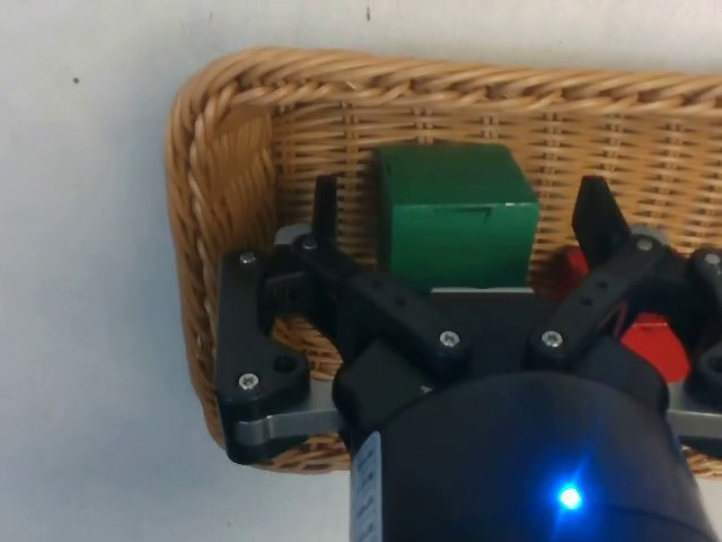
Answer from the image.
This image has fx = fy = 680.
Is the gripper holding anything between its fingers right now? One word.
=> No
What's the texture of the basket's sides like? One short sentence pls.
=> The sides have a woven wicker texture.
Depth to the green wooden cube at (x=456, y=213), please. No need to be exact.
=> About 22 centimetres
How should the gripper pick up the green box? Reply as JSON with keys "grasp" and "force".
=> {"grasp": "close the fingers on two opposite sides", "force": "gentle, in case it's thin card"}
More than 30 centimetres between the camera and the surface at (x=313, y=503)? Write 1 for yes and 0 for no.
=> 1
